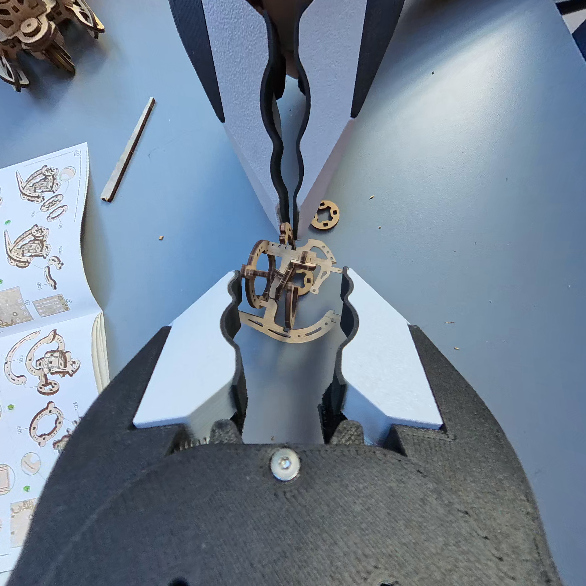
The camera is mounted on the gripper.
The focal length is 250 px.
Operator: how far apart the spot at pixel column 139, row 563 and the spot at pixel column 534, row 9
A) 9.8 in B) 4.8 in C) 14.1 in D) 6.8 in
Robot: C) 14.1 in
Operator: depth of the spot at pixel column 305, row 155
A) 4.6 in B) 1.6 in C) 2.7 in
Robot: A) 4.6 in
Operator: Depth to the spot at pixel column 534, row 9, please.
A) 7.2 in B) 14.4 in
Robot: A) 7.2 in
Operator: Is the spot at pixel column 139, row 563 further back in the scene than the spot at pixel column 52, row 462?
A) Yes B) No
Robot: B) No
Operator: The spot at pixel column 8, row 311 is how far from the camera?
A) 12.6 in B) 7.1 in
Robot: B) 7.1 in
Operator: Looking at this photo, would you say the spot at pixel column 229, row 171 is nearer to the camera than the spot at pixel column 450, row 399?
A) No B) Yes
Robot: A) No
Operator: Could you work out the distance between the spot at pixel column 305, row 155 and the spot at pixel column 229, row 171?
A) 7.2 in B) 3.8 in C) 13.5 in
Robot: B) 3.8 in
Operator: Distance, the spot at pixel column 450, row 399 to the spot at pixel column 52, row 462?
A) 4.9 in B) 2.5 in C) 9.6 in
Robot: C) 9.6 in
